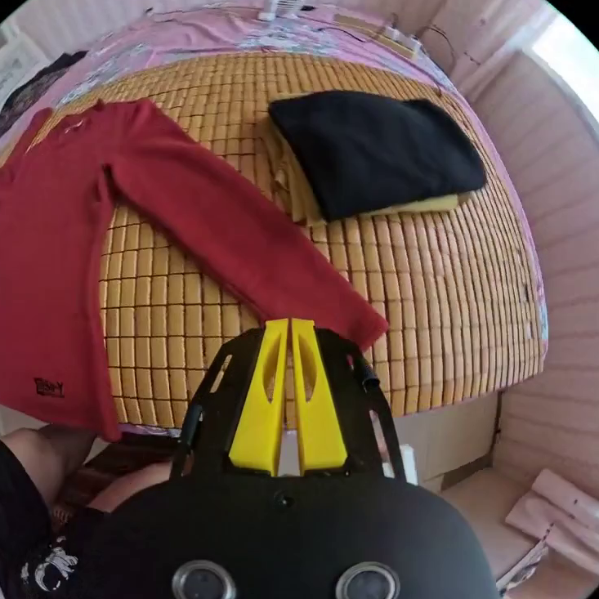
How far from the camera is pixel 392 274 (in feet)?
0.999

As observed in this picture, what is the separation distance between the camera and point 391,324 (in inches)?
11.45

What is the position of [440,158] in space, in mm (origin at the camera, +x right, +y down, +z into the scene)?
(238, -242, 308)

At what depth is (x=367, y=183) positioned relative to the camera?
0.273 m

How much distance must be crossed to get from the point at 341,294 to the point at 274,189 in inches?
7.20

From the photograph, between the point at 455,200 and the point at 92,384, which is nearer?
the point at 92,384

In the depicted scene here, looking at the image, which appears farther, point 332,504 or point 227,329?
point 227,329

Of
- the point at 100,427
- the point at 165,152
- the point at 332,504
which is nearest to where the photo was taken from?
the point at 332,504

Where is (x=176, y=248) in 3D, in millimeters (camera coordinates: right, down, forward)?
(-168, -73, 287)

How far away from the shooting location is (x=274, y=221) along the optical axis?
0.296 m

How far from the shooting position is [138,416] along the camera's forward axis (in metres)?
0.239

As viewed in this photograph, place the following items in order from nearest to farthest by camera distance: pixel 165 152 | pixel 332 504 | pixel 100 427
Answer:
1. pixel 332 504
2. pixel 100 427
3. pixel 165 152

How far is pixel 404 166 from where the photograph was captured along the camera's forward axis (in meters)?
0.287

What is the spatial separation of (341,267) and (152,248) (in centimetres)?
26.5

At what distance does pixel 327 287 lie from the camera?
29.0 cm

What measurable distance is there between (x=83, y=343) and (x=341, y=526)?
362 mm

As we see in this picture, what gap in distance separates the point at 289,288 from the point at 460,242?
30.2 centimetres

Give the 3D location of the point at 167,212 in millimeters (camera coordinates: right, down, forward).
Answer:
(-186, -128, 284)

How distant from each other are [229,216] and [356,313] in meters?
0.211

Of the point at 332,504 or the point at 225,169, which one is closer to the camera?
the point at 332,504

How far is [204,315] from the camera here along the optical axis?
27.7cm

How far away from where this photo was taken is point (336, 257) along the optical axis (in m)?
0.308

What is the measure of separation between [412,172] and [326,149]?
0.131m
